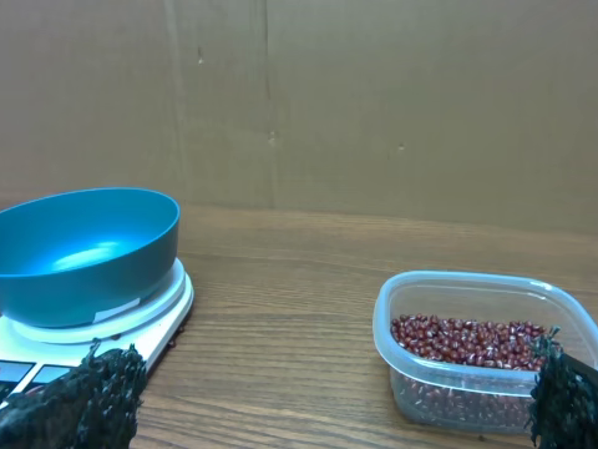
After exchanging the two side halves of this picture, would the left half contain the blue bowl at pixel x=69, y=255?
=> No
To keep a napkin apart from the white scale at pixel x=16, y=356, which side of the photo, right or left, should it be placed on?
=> Right
